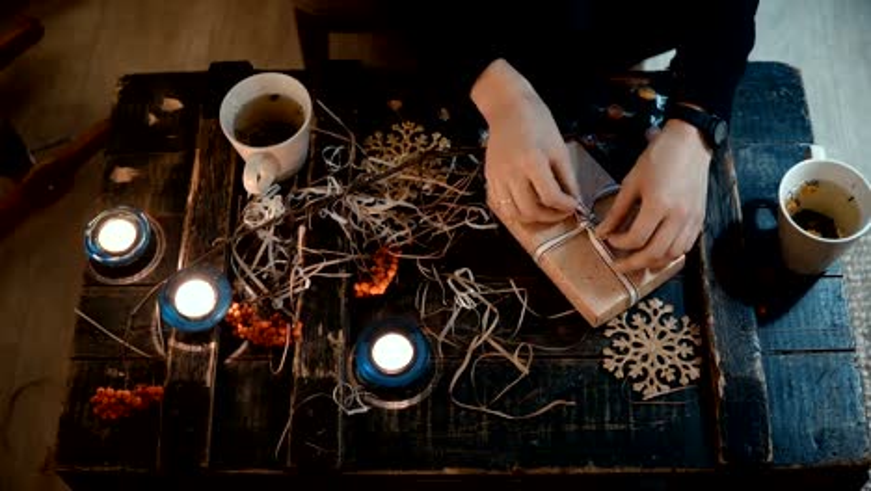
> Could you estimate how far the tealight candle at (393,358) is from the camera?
The camera is 4.0 ft from the tealight candle at (393,358).
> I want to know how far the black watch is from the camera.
Roughly 4.0 ft from the viewpoint.
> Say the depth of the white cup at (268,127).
Close to 4.3 ft.
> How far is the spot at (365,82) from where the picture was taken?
4.5 ft from the camera.
